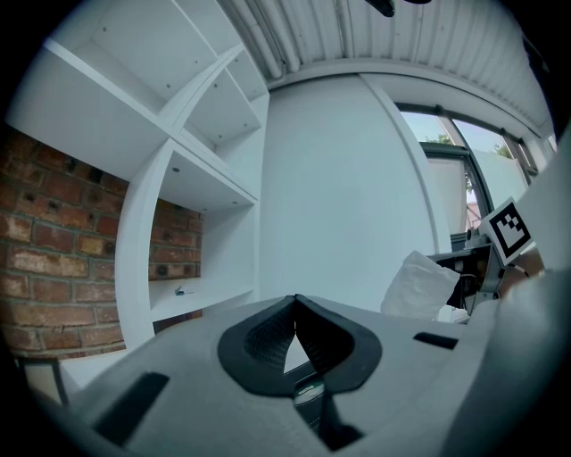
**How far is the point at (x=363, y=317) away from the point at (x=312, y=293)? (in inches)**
23.0

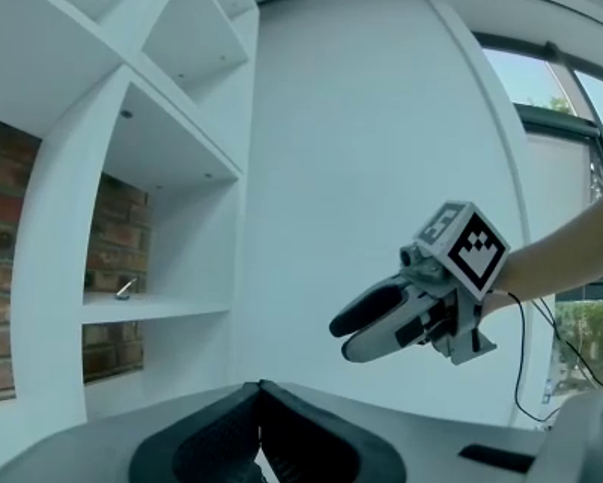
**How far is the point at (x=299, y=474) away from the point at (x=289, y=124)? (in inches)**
36.1

